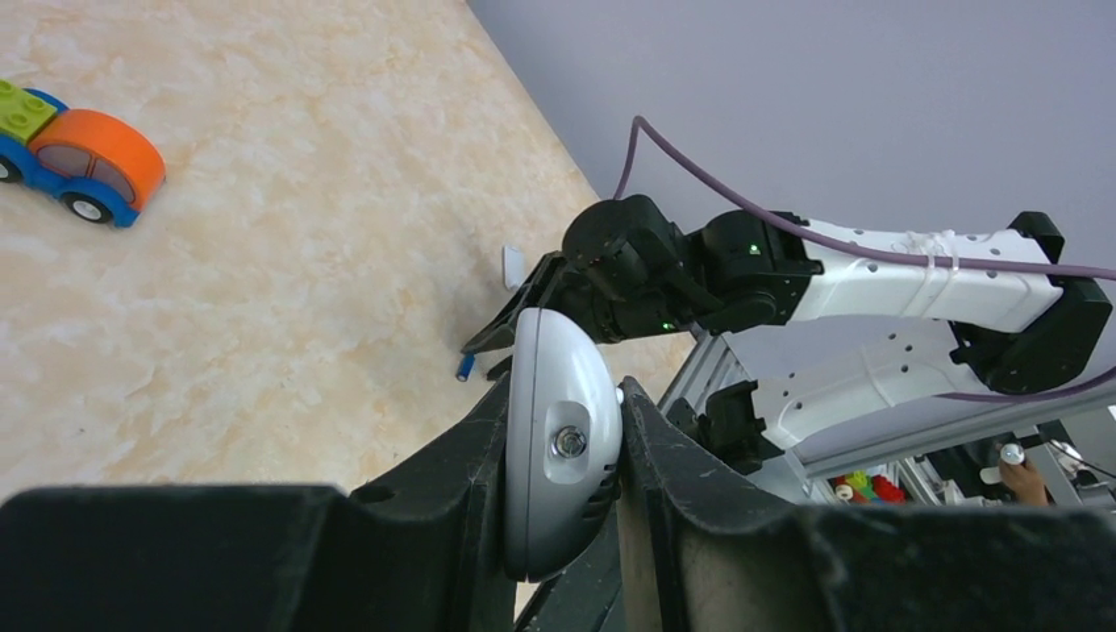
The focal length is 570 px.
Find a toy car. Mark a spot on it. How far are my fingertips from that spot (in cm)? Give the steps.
Where the fingertips would meet: at (567, 390), depth: about 14.9 cm
Toy car: at (75, 154), depth: about 34.2 cm
Ahead = object depth - fingertip depth = 34.2 - 14.9 = 19.3 cm
Right of the fingertips: about -30.0 cm
Down from the fingertips: about -11.8 cm
Straight-line distance = sqrt(ahead^2 + right^2 + down^2) = sqrt(19.3^2 + (-30.0)^2 + (-11.8)^2) = 37.6 cm
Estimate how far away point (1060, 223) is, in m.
0.67
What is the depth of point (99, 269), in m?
0.37
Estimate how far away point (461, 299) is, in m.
0.58
